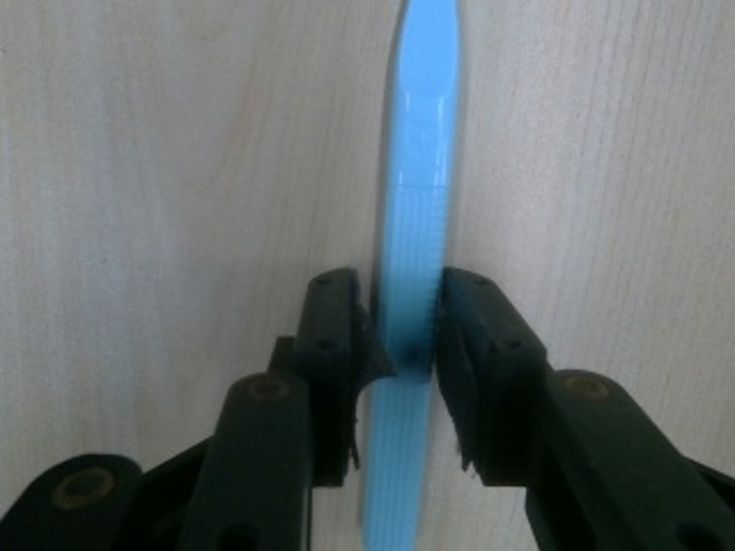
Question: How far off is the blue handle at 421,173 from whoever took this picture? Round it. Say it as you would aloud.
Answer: nine centimetres

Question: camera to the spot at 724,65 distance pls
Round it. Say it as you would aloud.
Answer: ten centimetres

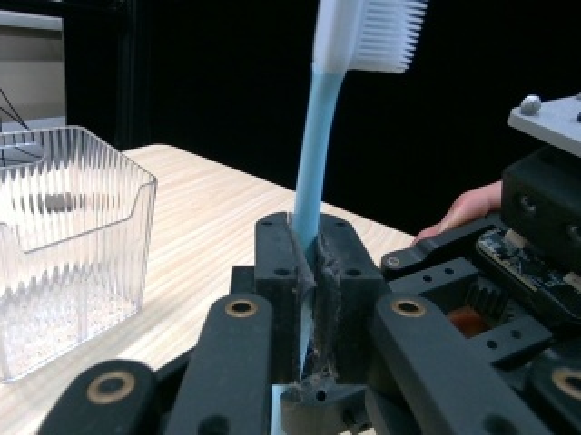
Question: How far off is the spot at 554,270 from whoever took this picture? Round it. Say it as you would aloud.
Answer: fifteen centimetres

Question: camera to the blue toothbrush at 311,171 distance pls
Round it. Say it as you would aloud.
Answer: nine centimetres

